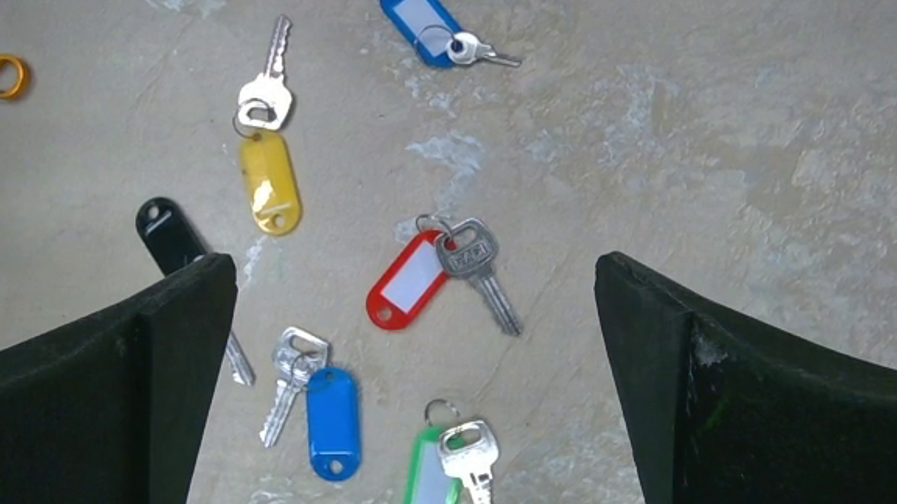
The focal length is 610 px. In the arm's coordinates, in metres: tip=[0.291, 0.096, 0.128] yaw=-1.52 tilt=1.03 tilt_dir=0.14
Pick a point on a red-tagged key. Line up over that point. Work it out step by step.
Red-tagged key: pixel (413, 279)
Where the gripper would land: (456, 271)
Offset right in the image ≈ -0.018 m
Offset up in the image ≈ -0.003 m
Image right, in the arm's axes = (cos(yaw), sin(yaw)) = (cos(-1.52), sin(-1.52)) = (0.051, -0.999)
Image up, in the arm's axes = (-sin(yaw), cos(yaw)) = (0.999, 0.051)
Move = offset right * image right + offset up * image up = -0.018 * (0.051, -0.999) + (-0.003) * (0.999, 0.051) = (-0.004, 0.018) m
Target = tip + move = (0.291, 0.096) + (-0.004, 0.018) = (0.287, 0.114) m
Length of the move = sqrt((-0.004)^2 + 0.018^2) = 0.018 m
Already lined up (within 0.02 m)? 0.018 < 0.02, so yes
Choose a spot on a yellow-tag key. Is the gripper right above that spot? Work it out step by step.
Yellow-tag key: pixel (263, 161)
Where the gripper would land: (456, 271)
Offset right in the image ≈ -0.086 m
Offset up in the image ≈ 0.049 m
Image right, in the arm's axes = (cos(yaw), sin(yaw)) = (cos(-1.52), sin(-1.52)) = (0.051, -0.999)
Image up, in the arm's axes = (-sin(yaw), cos(yaw)) = (0.999, 0.051)
Move = offset right * image right + offset up * image up = -0.086 * (0.051, -0.999) + 0.049 * (0.999, 0.051) = (0.045, 0.088) m
Target = tip + move = (0.291, 0.096) + (0.045, 0.088) = (0.336, 0.184) m
Length of the move = sqrt(0.045^2 + 0.088^2) = 0.099 m
Lined up (within 0.02 m)? 0.099 >= 0.02, so no
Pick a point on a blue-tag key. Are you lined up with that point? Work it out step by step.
Blue-tag key: pixel (334, 399)
Where the gripper would land: (456, 271)
Offset right in the image ≈ -0.053 m
Offset up in the image ≈ -0.054 m
Image right, in the arm's axes = (cos(yaw), sin(yaw)) = (cos(-1.52), sin(-1.52)) = (0.051, -0.999)
Image up, in the arm's axes = (-sin(yaw), cos(yaw)) = (0.999, 0.051)
Move = offset right * image right + offset up * image up = -0.053 * (0.051, -0.999) + (-0.054) * (0.999, 0.051) = (-0.057, 0.050) m
Target = tip + move = (0.291, 0.096) + (-0.057, 0.050) = (0.234, 0.146) m
Length of the move = sqrt((-0.057)^2 + 0.050^2) = 0.076 m
Lined up (within 0.02 m)? 0.076 >= 0.02, so no
